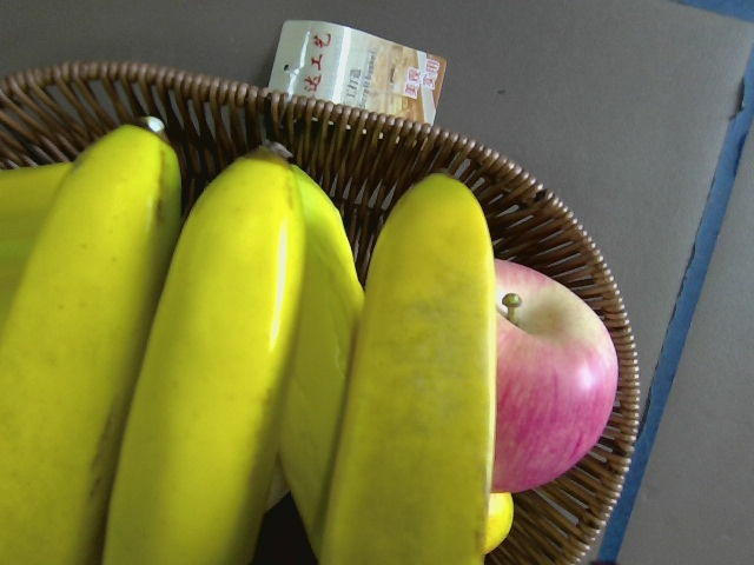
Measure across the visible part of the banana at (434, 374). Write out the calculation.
Actual size ≈ 3.2 cm
Opposite edges: (352, 366), (494, 380)
Apparent size = √((494 − 352)² + (380 − 366)²) = 143 px
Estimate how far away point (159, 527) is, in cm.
12.1
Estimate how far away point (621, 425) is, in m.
0.216
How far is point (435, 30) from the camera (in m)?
0.233
